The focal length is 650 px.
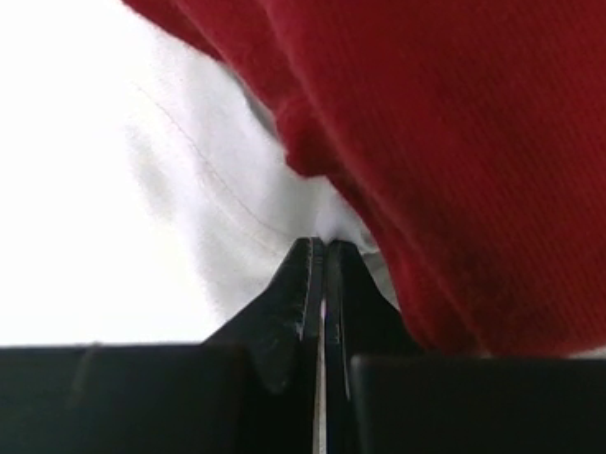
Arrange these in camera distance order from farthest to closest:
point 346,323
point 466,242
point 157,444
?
1. point 346,323
2. point 466,242
3. point 157,444

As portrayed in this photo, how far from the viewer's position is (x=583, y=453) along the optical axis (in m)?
0.031

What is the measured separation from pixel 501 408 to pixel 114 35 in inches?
5.82

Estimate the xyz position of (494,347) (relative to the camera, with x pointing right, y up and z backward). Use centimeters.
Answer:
(2.0, -1.3, -6.8)

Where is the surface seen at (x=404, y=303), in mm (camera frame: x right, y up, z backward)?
(12, -9, -77)

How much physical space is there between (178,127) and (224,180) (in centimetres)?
1.7

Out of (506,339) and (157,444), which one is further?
(506,339)

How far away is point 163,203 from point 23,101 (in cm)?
4.5

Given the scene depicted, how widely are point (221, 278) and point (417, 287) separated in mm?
104

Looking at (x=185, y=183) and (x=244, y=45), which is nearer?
(x=244, y=45)

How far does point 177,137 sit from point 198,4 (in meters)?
0.093

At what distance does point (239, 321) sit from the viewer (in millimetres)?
97

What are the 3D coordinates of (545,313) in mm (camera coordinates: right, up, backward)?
(24, -9, -64)

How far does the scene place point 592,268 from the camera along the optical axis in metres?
0.060

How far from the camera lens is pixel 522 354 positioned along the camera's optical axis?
6.8cm

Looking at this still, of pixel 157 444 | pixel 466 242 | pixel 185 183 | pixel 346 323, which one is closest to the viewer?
pixel 157 444

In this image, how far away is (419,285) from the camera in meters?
0.072

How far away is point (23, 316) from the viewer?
0.619 feet

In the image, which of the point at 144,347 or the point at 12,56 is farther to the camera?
the point at 12,56

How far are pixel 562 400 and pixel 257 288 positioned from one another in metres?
0.137

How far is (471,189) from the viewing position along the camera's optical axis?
5.7 cm

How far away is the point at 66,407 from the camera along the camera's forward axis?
34 mm

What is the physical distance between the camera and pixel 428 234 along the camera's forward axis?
0.199 ft
